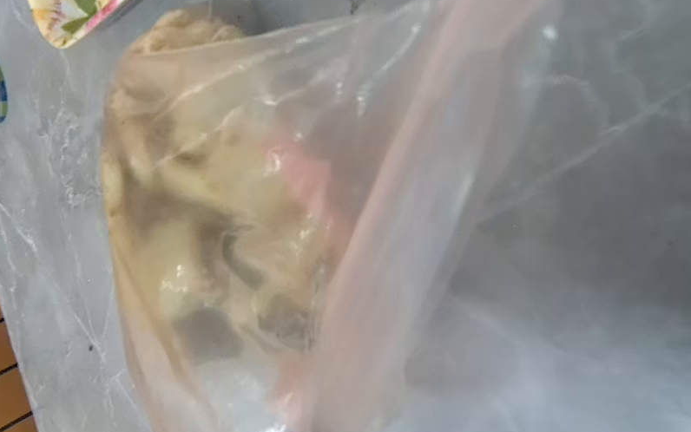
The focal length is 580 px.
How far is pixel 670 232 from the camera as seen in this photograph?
4.71 inches

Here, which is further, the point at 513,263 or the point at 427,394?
the point at 427,394

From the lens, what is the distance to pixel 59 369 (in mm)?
350

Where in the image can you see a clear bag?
(245,185)

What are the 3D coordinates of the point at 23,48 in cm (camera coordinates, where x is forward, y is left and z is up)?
(27.4, 16.1, 7.9)

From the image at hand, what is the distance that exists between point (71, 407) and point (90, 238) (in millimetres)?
126

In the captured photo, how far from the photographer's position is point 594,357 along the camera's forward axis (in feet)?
0.45

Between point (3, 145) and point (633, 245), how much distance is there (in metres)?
0.32

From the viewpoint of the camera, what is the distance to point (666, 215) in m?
0.12

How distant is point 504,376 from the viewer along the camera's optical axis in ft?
0.51

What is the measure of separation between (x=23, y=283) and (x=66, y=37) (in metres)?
0.19

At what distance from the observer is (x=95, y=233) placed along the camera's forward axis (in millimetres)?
276

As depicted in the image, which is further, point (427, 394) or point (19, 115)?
point (19, 115)

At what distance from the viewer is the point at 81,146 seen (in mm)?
263

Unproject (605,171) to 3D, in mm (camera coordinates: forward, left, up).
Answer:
(124, -53, 10)

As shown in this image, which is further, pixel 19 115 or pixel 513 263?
pixel 19 115

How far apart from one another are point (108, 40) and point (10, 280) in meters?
0.21

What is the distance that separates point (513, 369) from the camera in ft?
0.50
